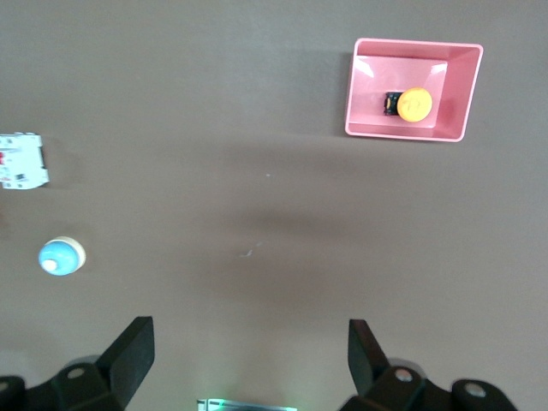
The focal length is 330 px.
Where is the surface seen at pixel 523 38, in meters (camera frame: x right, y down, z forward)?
(0.321, -0.219, 0.426)

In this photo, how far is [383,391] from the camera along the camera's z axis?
0.097 m

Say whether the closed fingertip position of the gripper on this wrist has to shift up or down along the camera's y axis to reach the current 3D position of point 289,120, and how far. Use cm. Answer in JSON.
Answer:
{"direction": "up", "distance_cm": 18.4}

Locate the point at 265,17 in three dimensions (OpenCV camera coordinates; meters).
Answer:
(-0.014, -0.250, 0.435)

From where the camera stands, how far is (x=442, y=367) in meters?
0.598

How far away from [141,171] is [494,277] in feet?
1.936

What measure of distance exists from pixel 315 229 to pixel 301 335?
0.205 meters

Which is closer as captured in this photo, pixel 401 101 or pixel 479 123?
pixel 401 101

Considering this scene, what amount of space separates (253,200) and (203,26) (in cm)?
25.3

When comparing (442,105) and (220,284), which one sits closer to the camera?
(442,105)

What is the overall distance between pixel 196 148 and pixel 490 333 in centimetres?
58.4

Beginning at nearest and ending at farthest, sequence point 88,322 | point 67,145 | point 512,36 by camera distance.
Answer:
point 512,36 → point 67,145 → point 88,322

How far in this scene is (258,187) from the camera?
509mm

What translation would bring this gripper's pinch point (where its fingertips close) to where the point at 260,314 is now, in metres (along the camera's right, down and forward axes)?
(-0.016, 0.130, 0.419)

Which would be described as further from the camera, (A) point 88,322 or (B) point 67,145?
(A) point 88,322

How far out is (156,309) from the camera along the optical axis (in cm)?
59.2

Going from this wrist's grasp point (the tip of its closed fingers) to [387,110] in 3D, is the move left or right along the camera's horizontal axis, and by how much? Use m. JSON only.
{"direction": "right", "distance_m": 0.157}

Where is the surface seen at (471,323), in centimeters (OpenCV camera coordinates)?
(33.6, 20.1, 56.5)

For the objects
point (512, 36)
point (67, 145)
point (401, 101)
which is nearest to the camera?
point (401, 101)

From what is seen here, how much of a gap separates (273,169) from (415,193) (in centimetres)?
21.8

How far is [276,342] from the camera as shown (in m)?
0.600

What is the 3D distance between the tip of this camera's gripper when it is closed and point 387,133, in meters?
0.341

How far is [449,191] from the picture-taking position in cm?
49.6

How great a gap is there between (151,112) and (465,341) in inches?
25.30

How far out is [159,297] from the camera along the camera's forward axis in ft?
1.913

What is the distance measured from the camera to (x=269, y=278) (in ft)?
1.834

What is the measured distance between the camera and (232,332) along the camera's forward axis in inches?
23.55
